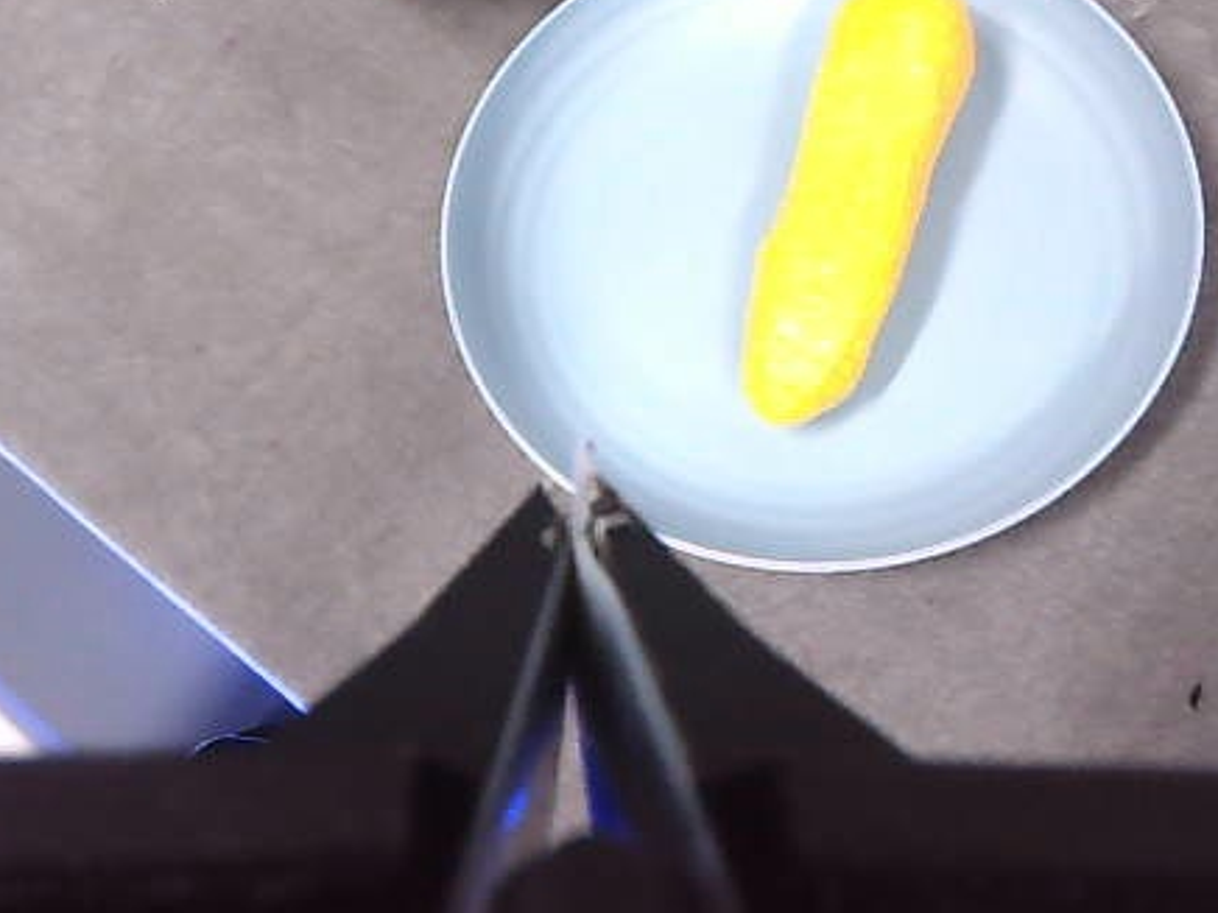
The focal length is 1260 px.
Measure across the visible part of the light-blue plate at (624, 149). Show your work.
Actual size ≈ 19.9 cm
Edges: (442, 240), (1199, 240)
Size in the image = 1199 − 442 = 757 px
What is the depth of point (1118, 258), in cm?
33.1
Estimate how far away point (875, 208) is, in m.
0.328
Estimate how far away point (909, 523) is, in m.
0.308
